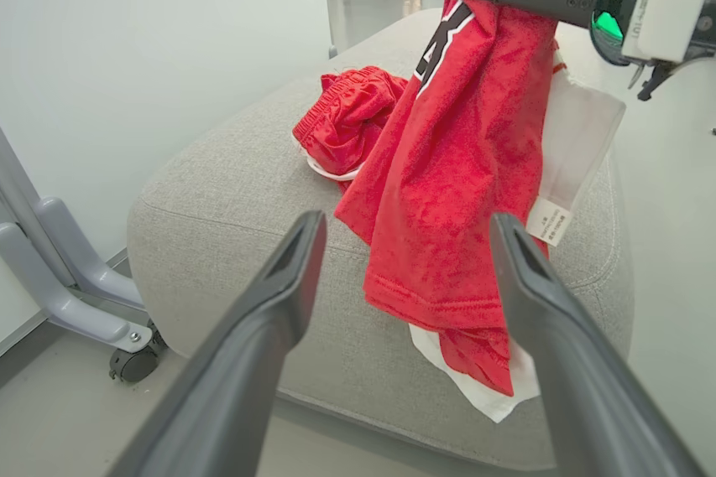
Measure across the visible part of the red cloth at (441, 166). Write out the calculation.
Physical size ~ 20.1 cm
Endpoints: (420, 326), (464, 0)
Size in the image = sqrt((464 - 420)**2 + (326 - 0)**2) = 329 px
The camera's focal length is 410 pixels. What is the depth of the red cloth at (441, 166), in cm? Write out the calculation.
Depth = focal length * physical size / size in the image = 410 * 20.1 / 329 = 25.0 cm
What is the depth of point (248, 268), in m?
0.397
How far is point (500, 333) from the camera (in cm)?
26.2
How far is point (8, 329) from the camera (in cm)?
59.5
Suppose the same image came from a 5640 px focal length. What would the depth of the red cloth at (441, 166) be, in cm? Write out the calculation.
Depth = focal length * physical size / size in the image = 5640 * 20.1 / 329 = 344.6 cm
